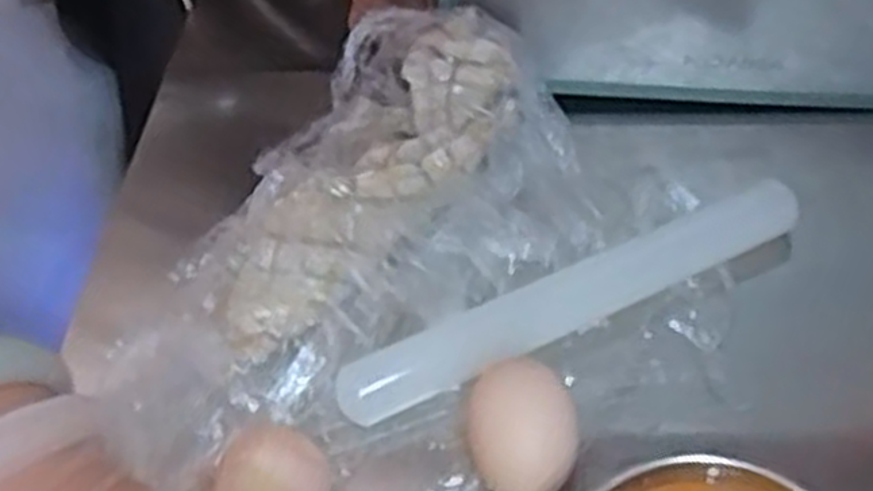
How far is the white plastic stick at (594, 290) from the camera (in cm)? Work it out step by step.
Edge pixels: (338, 404), (797, 198)
True size ~ 21.6 cm
Apparent size = sqrt((797 - 338)**2 + (404 - 198)**2) = 503 px
Focal length ~ 1070 px
Distance from the camera = focal length * true size / apparent size = 1070 * 21.6 / 503 = 45.9 cm
